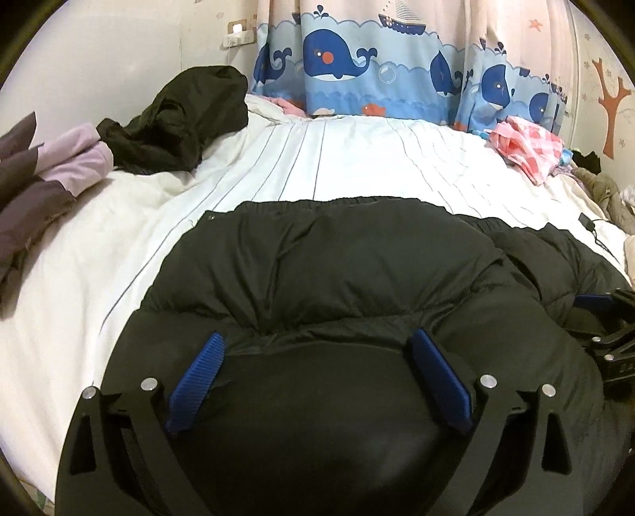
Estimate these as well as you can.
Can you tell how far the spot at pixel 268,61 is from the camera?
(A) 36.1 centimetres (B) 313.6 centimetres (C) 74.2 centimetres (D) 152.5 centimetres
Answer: C
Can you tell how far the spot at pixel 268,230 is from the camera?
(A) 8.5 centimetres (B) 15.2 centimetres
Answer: B
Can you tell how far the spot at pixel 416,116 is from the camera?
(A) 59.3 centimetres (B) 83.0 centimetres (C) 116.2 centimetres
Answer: B
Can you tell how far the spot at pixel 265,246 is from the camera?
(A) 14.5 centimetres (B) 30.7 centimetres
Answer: A
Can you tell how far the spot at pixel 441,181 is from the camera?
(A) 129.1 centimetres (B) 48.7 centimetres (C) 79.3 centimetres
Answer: B
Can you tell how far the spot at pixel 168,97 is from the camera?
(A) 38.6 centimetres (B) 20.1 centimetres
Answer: A
